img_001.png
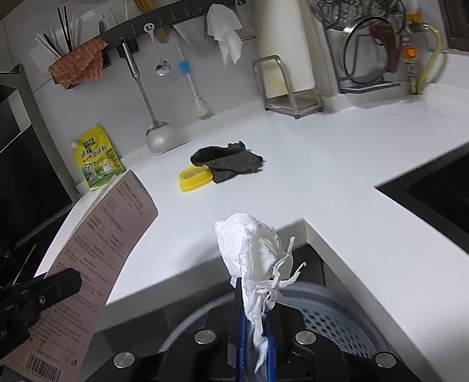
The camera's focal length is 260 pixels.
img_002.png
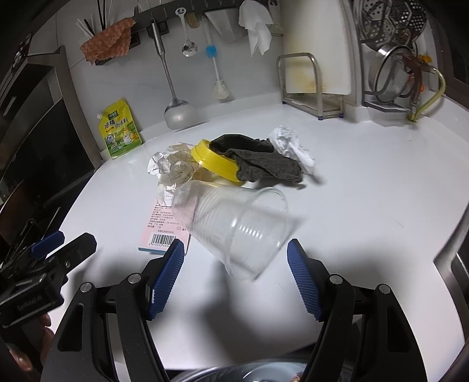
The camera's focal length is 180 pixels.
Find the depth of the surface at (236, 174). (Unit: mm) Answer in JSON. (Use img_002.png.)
{"value_mm": 208}
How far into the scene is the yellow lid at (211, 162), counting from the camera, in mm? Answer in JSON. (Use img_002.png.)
{"value_mm": 199}
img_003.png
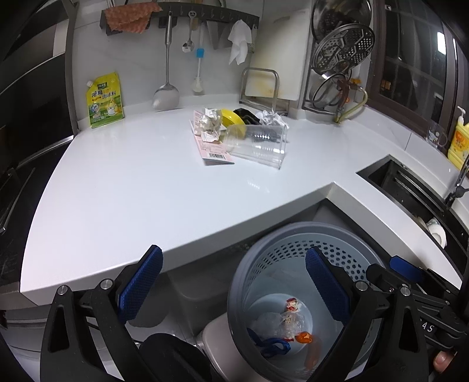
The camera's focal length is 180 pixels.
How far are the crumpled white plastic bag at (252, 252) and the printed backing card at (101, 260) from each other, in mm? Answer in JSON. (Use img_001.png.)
{"value_mm": 131}
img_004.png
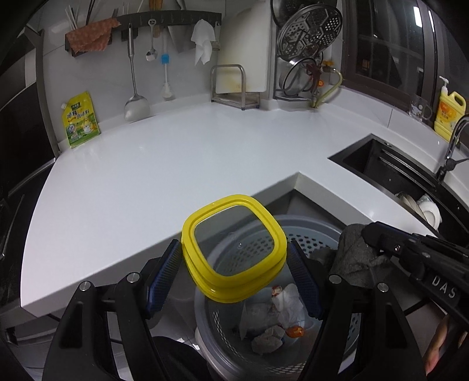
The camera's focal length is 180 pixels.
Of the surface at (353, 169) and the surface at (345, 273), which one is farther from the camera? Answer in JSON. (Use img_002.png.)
{"value": "surface at (353, 169)"}
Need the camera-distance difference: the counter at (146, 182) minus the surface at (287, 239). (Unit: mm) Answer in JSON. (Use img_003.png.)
{"value_mm": -55}
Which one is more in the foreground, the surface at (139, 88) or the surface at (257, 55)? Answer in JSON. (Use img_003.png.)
{"value": "surface at (139, 88)"}
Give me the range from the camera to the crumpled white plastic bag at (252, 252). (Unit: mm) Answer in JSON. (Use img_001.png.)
{"value_mm": 117}
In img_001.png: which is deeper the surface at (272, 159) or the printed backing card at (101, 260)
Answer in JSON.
{"value": "surface at (272, 159)"}
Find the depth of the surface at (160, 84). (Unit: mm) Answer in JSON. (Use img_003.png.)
{"value_mm": 515}
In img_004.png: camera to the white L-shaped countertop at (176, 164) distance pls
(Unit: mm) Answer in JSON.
{"value_mm": 295}
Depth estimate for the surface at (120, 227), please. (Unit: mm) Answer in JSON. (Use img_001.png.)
{"value_mm": 198}
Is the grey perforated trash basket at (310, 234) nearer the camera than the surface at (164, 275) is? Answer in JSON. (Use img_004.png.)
{"value": false}
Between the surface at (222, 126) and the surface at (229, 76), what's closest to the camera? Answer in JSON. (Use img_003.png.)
{"value": "surface at (222, 126)"}
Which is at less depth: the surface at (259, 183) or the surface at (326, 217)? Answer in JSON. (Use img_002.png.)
{"value": "surface at (326, 217)"}
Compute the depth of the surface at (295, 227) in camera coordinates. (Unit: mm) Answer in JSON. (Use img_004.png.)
{"value_mm": 294}
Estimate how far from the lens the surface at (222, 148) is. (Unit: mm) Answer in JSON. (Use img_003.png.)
{"value_mm": 310}
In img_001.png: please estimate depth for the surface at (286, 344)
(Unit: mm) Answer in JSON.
{"value_mm": 69}
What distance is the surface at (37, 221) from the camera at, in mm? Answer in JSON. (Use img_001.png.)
{"value_mm": 671}
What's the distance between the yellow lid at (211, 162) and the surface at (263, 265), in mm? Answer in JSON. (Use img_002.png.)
{"value_mm": 122}
